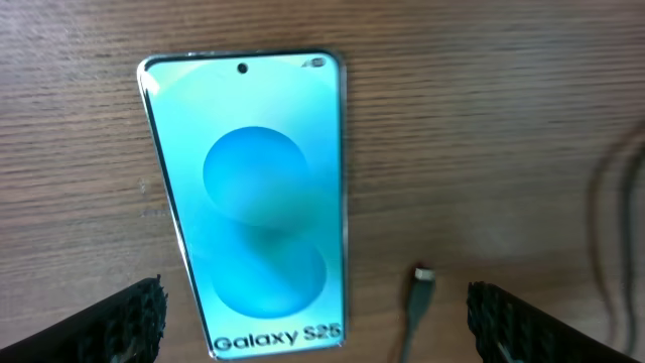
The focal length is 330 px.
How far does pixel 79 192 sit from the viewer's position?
5.06 inches

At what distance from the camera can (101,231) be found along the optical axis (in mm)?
136

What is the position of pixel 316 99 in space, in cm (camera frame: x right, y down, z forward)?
(-0.2, -3.0, 12.0)

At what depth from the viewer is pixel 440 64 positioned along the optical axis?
0.429ft

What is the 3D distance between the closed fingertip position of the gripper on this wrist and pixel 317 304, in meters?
0.068

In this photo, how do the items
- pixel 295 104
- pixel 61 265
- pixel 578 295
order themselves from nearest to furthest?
pixel 295 104
pixel 61 265
pixel 578 295

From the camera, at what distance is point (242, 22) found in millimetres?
114

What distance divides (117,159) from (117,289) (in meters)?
0.064

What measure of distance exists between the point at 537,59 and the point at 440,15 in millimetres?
49

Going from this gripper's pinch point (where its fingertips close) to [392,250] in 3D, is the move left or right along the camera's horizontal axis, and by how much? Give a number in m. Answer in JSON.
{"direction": "right", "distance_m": 0.036}

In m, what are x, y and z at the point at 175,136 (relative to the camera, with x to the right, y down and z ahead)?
(-0.054, -0.017, 0.119)

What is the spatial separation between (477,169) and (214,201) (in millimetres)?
119

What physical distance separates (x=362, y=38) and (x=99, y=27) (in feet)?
0.298

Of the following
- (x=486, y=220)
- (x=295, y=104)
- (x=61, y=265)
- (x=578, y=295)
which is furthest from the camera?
(x=578, y=295)

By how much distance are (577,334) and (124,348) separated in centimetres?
10.3

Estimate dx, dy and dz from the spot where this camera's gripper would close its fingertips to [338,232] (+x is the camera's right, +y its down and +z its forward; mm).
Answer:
(8, -12, 49)

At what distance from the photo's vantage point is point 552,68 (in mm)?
139

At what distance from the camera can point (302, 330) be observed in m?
0.164

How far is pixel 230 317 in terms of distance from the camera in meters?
0.154

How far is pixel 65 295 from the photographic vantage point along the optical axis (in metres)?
0.146

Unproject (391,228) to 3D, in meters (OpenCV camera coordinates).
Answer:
(0.033, 0.022, 0.159)

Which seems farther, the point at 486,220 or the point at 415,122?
the point at 486,220

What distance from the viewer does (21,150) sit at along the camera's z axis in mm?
119

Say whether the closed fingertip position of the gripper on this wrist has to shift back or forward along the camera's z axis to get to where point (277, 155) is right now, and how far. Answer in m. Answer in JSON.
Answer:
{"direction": "forward", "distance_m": 0.031}

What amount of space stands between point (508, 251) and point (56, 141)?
0.214 metres

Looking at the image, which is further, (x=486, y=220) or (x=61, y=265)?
(x=486, y=220)

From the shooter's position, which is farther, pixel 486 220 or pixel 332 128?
pixel 486 220
